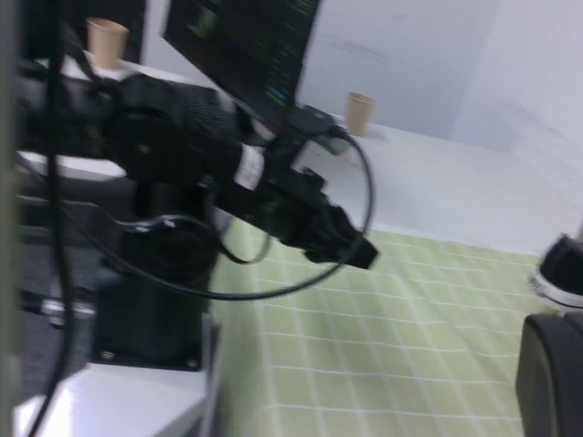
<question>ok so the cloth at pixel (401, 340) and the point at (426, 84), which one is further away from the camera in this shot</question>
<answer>The point at (426, 84) lies farther out.</answer>
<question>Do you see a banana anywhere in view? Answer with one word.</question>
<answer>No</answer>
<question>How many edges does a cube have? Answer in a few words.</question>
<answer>Twelve edges</answer>
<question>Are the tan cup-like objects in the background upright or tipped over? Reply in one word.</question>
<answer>Upright</answer>
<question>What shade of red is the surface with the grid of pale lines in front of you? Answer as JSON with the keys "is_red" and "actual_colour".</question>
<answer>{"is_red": false, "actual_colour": "pale green"}</answer>
